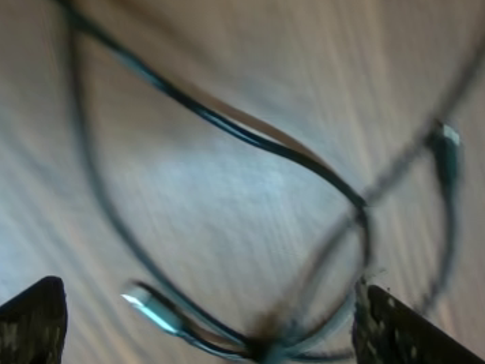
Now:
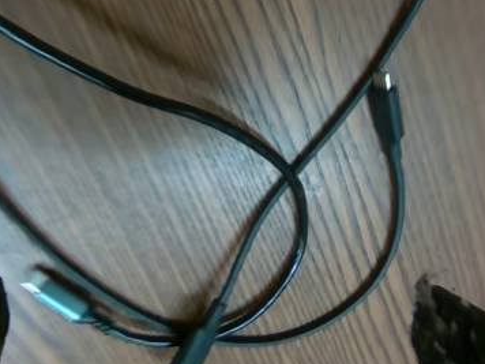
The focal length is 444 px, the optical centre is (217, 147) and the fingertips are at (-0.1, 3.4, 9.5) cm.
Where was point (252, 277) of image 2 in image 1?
[320, 300]
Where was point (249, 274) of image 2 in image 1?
[318, 297]
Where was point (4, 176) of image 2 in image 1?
[120, 201]
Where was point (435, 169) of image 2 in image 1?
out of view
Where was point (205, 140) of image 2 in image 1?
[291, 176]
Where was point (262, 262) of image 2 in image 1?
[330, 287]
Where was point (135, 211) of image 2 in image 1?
[226, 237]
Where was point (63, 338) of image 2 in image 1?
[149, 348]
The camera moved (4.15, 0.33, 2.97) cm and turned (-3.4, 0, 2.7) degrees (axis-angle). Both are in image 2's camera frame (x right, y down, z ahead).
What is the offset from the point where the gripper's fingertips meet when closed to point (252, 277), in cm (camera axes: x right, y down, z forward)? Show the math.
Match in image 1: (320, 300)
Lens distortion: small
Corrected for the turn = (320, 300) rotated by (3.4, 0, -2.7) degrees = (324, 266)
Disparity in x = 324 - 252 = 72 px
Pixels from centre = 324 - 217 = 107 px
Depth = (focal length * move right - pixels from centre * move ahead) / disparity = (444 * 4.15 - 107 * 2.97) / 72 = (1842.6 - 317.79) / 72 = 1524.81 / 72 = 21.2 cm
Right of the camera = (x - centre x) * depth / focal length = (252 - 217) * 21.2 / 444 = 1.7 cm
Down from the camera = (y - centre y) * depth / focal length = (277 - 147) * 21.2 / 444 = 6.2 cm
Offset = (right, down, depth) - fingertips = (1.7, 6.2, 21.2) - (-0.1, 3.4, 9.5) = (1.8, 2.8, 11.7) cm
If I closed now, would that point be between the fingertips? no
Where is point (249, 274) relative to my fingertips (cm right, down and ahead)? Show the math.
Match in image 1: (318, 297)
Lens distortion: small
Corrected for the turn = (318, 297) rotated by (3.4, 0, -2.7) degrees = (322, 263)
Disparity in x = 322 - 249 = 73 px
Pixels from centre = 322 - 217 = 105 px
Depth = (focal length * move right - pixels from centre * move ahead) / disparity = (444 * 4.15 - 105 * 2.97) / 73 = (1842.6 - 311.85) / 73 = 1530.75 / 73 = 21.0 cm
Right of the camera = (x - centre x) * depth / focal length = (249 - 217) * 21.0 / 444 = 1.5 cm
Down from the camera = (y - centre y) * depth / focal length = (274 - 147) * 21.0 / 444 = 6.0 cm
Offset = (right, down, depth) - fingertips = (1.5, 6.0, 21.0) - (-0.1, 3.4, 9.5) = (1.6, 2.6, 11.5) cm
If I closed now, would that point be between the fingertips? no
